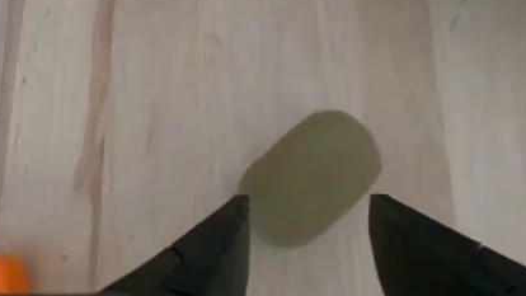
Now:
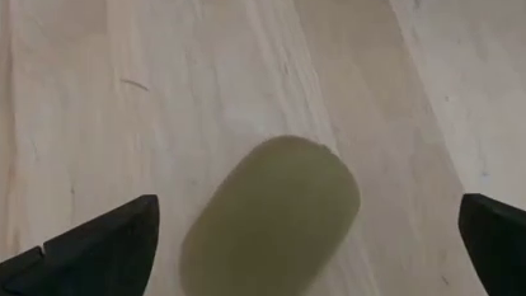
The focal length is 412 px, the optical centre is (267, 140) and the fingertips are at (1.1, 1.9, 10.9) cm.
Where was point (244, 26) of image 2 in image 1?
[311, 12]
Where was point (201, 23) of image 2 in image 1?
[276, 1]
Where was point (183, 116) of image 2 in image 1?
[249, 74]
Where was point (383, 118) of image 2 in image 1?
[403, 113]
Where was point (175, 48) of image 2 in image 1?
[252, 18]
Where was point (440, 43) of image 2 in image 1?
[461, 64]
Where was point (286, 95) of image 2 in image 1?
[332, 77]
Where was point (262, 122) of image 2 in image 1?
[309, 93]
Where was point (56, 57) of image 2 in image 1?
[152, 1]
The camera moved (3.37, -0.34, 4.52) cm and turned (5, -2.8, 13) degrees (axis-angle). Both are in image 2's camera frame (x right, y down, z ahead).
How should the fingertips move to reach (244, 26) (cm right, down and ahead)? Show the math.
In image 1: (311, 12)
Lens distortion: small
With the camera's turn undone = (311, 12) rotated by (-5, 2.8, -13) degrees = (305, 41)
Parallax in x = 305 - 244 = 61 px
Pixels from centre = 305 - 267 = 38 px
Depth = (focal length * move right - pixels from centre * move ahead) / parallax = (412 * 3.37 - 38 * 4.52) / 61 = (1388.44 - 171.76) / 61 = 1216.68 / 61 = 19.9 cm
Right of the camera = (x - centre x) * depth / focal length = (244 - 267) * 19.9 / 412 = -1.1 cm
Down from the camera = (y - centre y) * depth / focal length = (26 - 140) * 19.9 / 412 = -5.5 cm
Offset = (right, down, depth) - fingertips = (-1.1, -5.5, 19.9) - (1.1, 1.9, 10.9) = (-2.2, -7.4, 9.0) cm
Between the fingers? no
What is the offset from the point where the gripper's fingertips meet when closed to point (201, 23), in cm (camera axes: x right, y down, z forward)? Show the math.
In image 1: (276, 1)
Lens distortion: small
With the camera's turn undone = (276, 1) rotated by (-5, 2.8, -13) degrees = (269, 39)
Parallax in x = 269 - 201 = 68 px
Pixels from centre = 269 - 267 = 2 px
Depth = (focal length * move right - pixels from centre * move ahead) / parallax = (412 * 3.37 - 2 * 4.52) / 68 = (1388.44 - 9.04) / 68 = 1379.4 / 68 = 20.3 cm
Right of the camera = (x - centre x) * depth / focal length = (201 - 267) * 20.3 / 412 = -3.3 cm
Down from the camera = (y - centre y) * depth / focal length = (23 - 140) * 20.3 / 412 = -5.8 cm
Offset = (right, down, depth) - fingertips = (-3.3, -5.8, 20.3) - (1.1, 1.9, 10.9) = (-4.4, -7.7, 9.4) cm
Between the fingers? no
